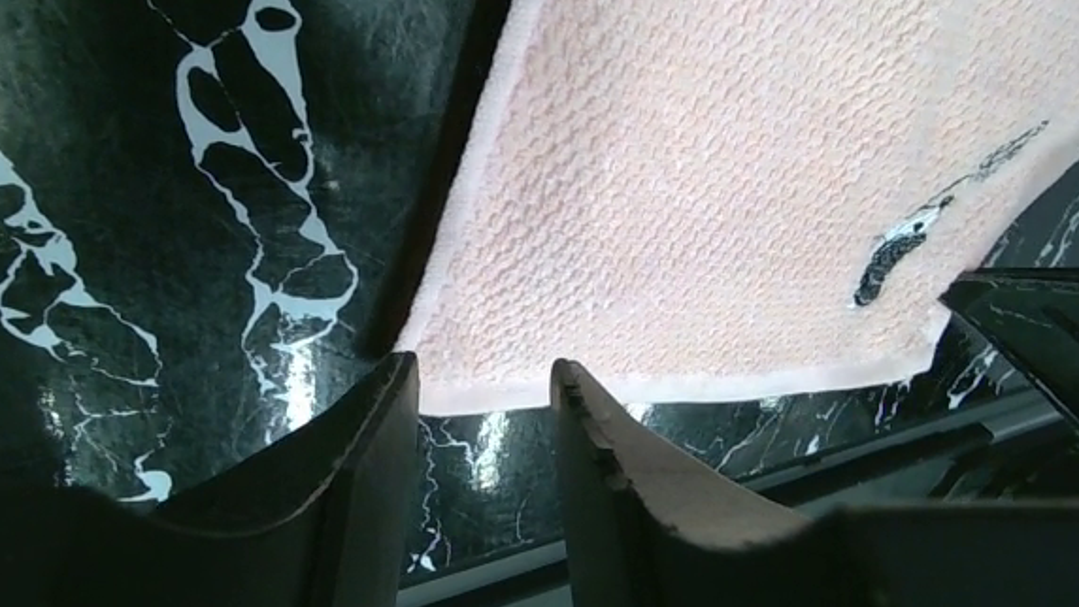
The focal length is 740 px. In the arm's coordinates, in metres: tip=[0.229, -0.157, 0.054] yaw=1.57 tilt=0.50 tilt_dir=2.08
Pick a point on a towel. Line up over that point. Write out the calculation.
Towel: at (795, 66)
Where the gripper would land: (406, 259)
Offset right in the picture ≈ 0.105 m
Offset up in the picture ≈ 0.037 m
Picture right, in the arm's axes = (cos(yaw), sin(yaw)) = (cos(1.57), sin(1.57)) = (0.001, 1.000)
Picture up, in the arm's axes = (-sin(yaw), cos(yaw)) = (-1.000, 0.001)
Move = offset right × picture right + offset up × picture up = 0.105 × (0.001, 1.000) + 0.037 × (-1.000, 0.001) = (-0.037, 0.105) m
Goal = tip + move = (0.229, -0.157) + (-0.037, 0.105) = (0.192, -0.052) m
Distance to move = √((-0.037)² + 0.105²) = 0.111 m
Lined up to begin with (within 0.02 m)? 0.111 ≥ 0.02, so no
